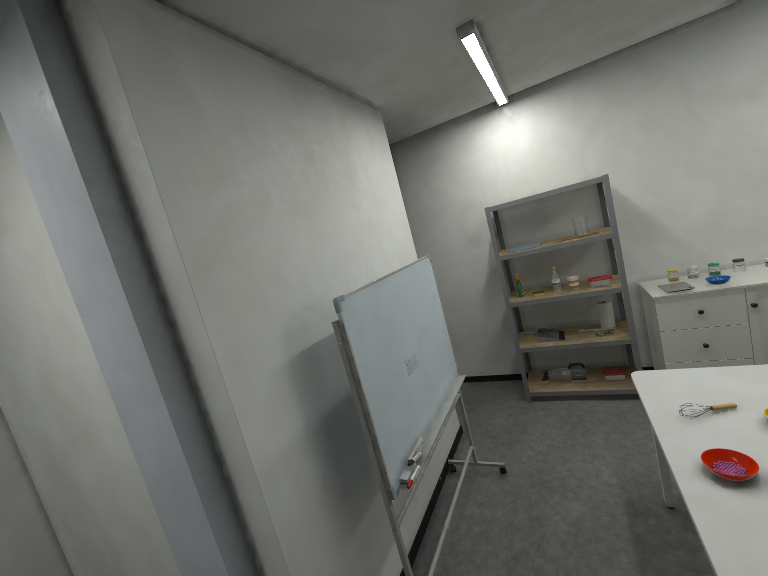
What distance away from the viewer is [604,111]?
284.0 cm

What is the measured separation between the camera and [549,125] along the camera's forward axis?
3021mm

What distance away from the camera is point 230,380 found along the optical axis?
1.151 meters

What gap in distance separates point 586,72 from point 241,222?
120.05 inches

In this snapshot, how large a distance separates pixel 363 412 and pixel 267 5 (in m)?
1.575

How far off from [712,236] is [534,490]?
239.4 centimetres

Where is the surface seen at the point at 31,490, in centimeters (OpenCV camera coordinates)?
(-216.4, 124.3, 214.6)

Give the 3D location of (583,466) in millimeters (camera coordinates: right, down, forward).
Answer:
(1306, 1169, 2289)

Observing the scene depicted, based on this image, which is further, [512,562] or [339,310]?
[512,562]

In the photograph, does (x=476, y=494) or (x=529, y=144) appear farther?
(x=529, y=144)

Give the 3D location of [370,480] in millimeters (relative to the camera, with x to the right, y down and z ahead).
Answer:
(-67, 954, 1734)

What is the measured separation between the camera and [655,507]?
1882 millimetres

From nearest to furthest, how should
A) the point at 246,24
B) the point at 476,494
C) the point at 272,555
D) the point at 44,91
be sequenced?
the point at 44,91
the point at 272,555
the point at 246,24
the point at 476,494

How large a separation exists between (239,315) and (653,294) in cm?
287.6

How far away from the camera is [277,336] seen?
1363 mm

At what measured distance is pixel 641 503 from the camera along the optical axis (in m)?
1.926

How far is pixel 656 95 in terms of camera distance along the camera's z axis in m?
2.684

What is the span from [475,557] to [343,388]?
1.198 meters

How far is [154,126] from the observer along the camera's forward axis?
1.073m

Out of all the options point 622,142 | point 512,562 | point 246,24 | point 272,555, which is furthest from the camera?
point 622,142

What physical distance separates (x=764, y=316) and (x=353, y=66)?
3.079 metres

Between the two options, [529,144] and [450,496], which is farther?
[529,144]

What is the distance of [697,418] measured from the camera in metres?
1.394
